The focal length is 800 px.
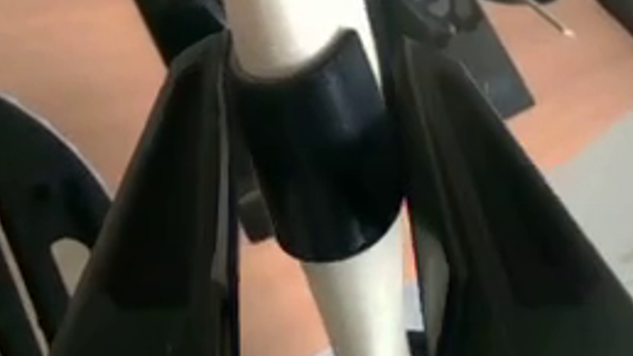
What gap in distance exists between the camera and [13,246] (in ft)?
0.682

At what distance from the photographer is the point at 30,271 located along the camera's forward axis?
210 mm

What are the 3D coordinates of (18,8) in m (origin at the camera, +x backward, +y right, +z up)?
(-0.482, -0.187, 0.106)

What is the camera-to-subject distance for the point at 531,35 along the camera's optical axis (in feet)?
3.883

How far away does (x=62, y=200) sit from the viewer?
0.746ft

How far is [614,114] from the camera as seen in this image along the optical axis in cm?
135.4

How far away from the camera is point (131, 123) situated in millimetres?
523

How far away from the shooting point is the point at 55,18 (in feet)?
1.653

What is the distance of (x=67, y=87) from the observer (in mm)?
493

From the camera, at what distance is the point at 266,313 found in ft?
1.796
